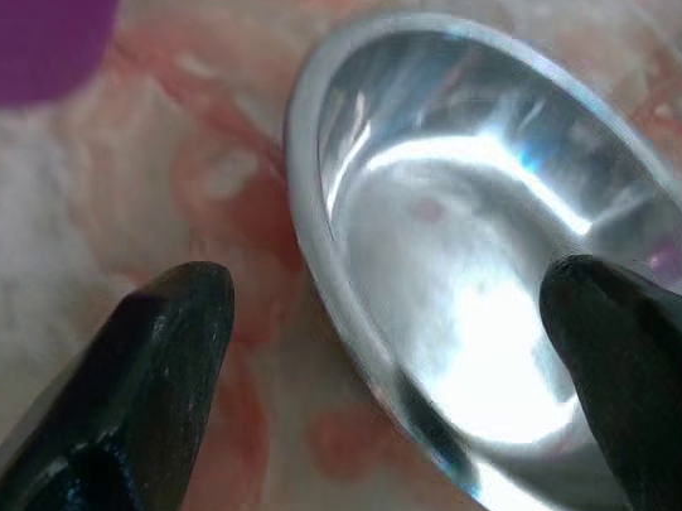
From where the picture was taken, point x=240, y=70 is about 181 millimeters away.
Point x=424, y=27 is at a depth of 162 millimeters.
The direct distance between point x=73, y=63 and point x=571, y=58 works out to 303 millimeters.
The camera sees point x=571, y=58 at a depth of 326 millimeters.
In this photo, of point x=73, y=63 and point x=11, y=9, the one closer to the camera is point x=11, y=9.
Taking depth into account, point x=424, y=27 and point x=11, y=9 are 113 millimeters apart.
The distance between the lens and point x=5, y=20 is 106 millimeters.
